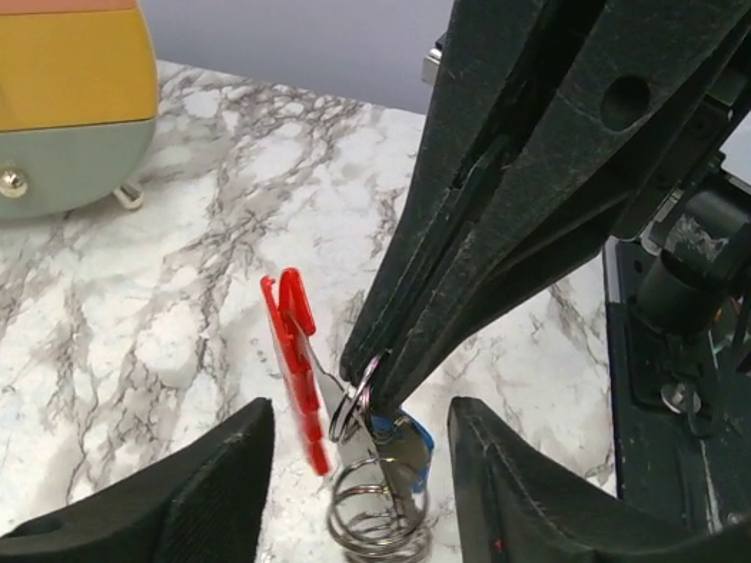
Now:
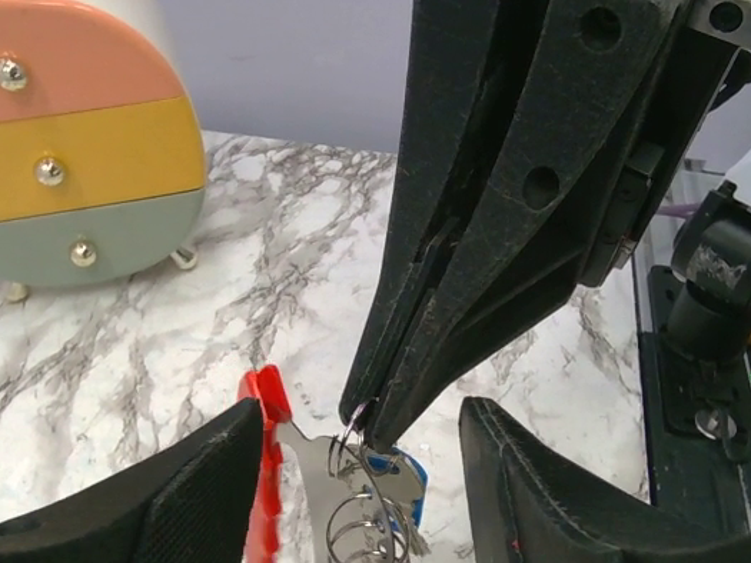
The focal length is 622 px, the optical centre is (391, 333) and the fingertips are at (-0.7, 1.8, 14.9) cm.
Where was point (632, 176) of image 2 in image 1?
[712, 106]
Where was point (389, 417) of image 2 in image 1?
[403, 372]
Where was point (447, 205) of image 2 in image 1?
[495, 120]
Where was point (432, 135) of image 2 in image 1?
[492, 26]
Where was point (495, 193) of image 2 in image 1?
[565, 106]
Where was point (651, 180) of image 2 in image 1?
[732, 113]
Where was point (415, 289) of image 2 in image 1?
[450, 220]
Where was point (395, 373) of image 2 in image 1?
[416, 321]
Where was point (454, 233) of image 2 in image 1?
[506, 154]
